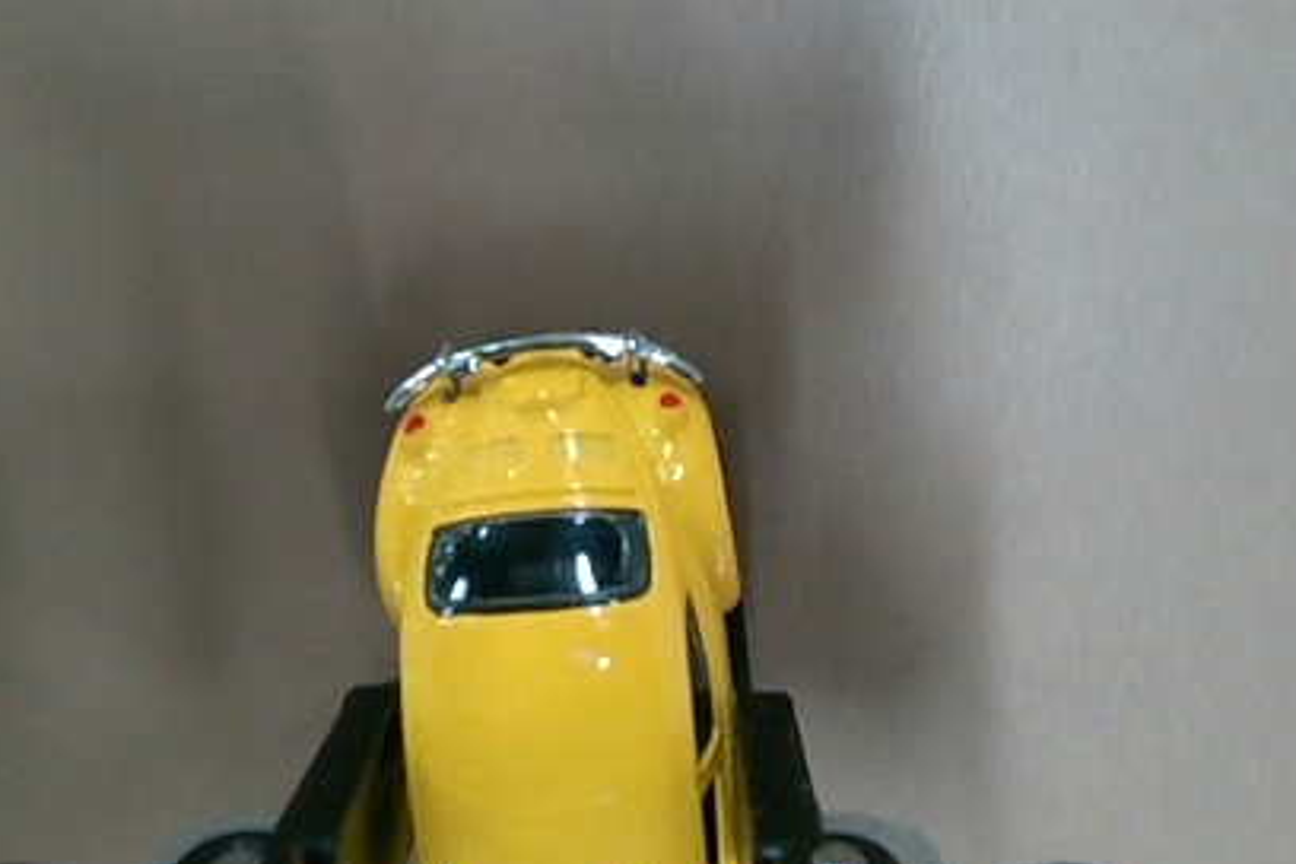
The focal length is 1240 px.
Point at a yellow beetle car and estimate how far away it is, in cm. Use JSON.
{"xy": [554, 532], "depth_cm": 13.7}
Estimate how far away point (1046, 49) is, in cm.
15.6
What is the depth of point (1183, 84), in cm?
15.6
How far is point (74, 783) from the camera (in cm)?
17.8
